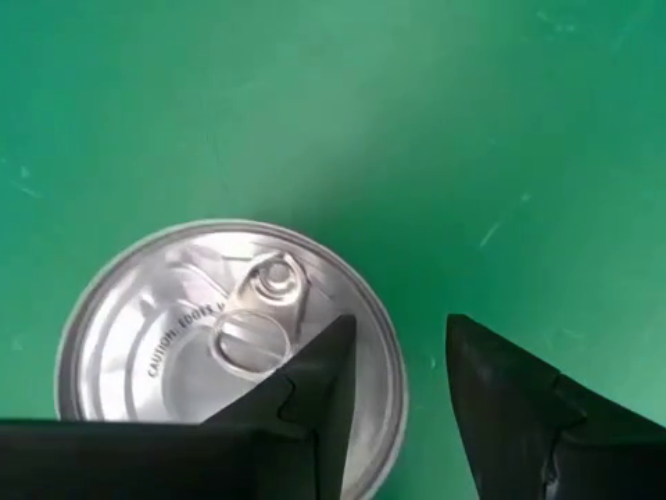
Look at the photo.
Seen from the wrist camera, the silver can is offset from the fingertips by 43 millimetres to the left.
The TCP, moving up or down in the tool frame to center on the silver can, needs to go 13 millimetres down.
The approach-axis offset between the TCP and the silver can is 11 millimetres.
